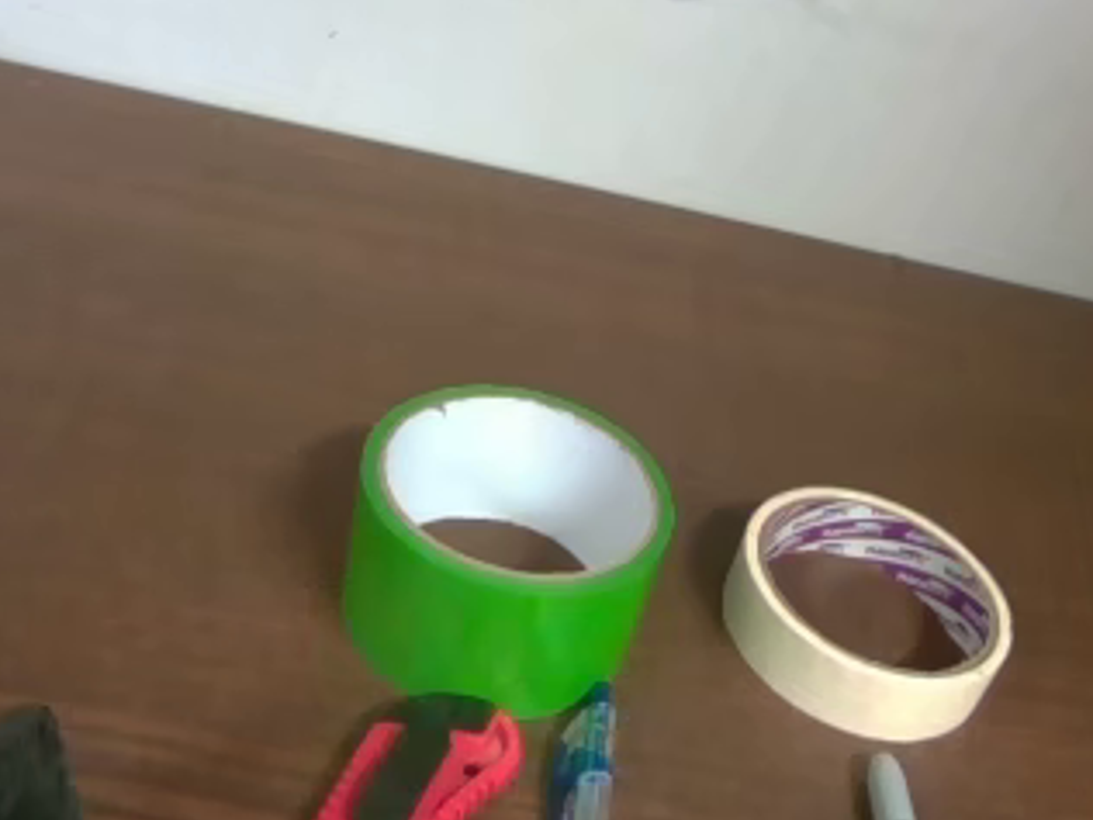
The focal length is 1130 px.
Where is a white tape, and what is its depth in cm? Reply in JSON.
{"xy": [880, 700], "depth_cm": 33.0}
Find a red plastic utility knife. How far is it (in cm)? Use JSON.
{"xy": [434, 766], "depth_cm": 27.8}
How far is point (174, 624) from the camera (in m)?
0.31
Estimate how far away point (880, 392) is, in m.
0.52
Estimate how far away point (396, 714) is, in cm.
29.8
